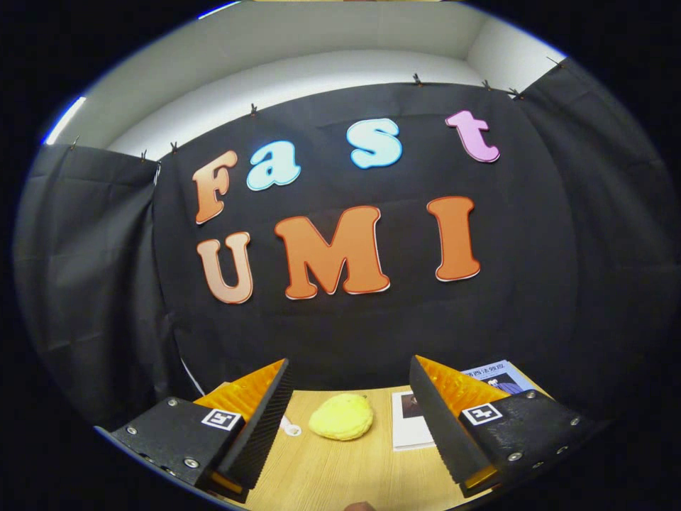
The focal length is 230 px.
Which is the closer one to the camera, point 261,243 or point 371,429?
point 371,429

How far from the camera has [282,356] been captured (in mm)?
819

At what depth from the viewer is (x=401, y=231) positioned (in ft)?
2.338

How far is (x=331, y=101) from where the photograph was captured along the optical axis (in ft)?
2.481

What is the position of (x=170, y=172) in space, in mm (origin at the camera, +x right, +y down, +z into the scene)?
(-978, -560, 989)

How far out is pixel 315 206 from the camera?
77.4 cm

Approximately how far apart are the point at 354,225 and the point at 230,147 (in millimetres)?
736

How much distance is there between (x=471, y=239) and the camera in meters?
0.668

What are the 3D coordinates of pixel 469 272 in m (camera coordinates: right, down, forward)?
(0.417, 0.058, 0.668)

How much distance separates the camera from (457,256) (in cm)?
67.6

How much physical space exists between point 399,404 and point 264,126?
4.129ft

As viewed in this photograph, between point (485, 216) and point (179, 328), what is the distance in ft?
4.776

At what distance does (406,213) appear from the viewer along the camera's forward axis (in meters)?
0.707

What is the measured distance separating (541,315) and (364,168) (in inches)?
35.76

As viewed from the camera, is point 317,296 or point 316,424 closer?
point 316,424

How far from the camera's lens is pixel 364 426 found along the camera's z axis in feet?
1.286

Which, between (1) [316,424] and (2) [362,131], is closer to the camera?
(1) [316,424]

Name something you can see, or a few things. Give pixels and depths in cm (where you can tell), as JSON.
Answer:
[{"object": "white printed sheet", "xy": [411, 420], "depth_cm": 40.8}, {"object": "blue-covered booklet", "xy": [501, 374], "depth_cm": 44.7}, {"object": "light wooden table", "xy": [343, 475]}]
